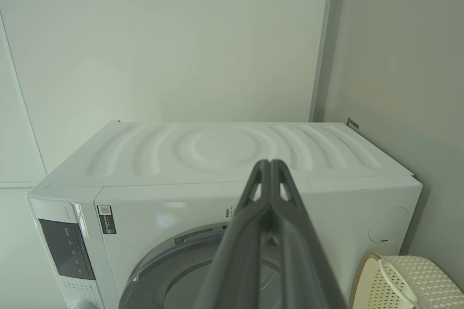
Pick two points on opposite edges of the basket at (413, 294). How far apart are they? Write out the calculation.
Real size ≈ 22.4 cm
Opposite edges: (351, 294), (463, 294)
Apparent size = 463 - 351 = 112 px
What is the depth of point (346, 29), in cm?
97.7
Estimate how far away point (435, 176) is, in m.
0.557
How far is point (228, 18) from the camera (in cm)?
94.9
